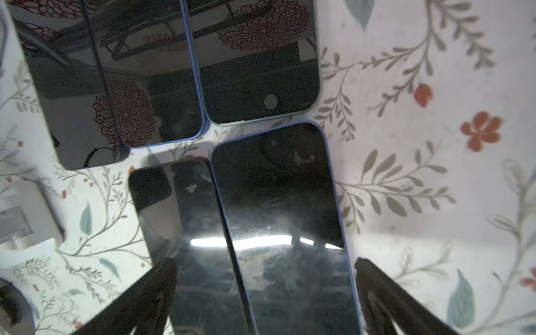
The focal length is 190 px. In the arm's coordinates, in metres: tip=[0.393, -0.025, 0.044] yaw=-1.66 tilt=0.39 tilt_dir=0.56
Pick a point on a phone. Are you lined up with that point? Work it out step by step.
Phone: at (270, 168)
Spot straight below the gripper: (274, 240)
Error right in the picture ~ -0.002 m
Error up in the picture ~ 0.044 m
Picture right, in the arm's axes = (cos(yaw), sin(yaw)) = (cos(-1.66), sin(-1.66)) = (-0.089, -0.996)
Picture up, in the arm's axes = (-sin(yaw), cos(yaw)) = (0.996, -0.089)
Move = error right * picture right + error up * picture up = -0.002 * (-0.089, -0.996) + 0.044 * (0.996, -0.089) = (0.044, -0.002) m
Goal = tip + move = (0.393, -0.025) + (0.044, -0.002) = (0.437, -0.027) m
Length of the move = sqrt(0.044**2 + (-0.002)**2) = 0.044 m
Lined up (within 0.02 m)? 0.044 >= 0.02, so no
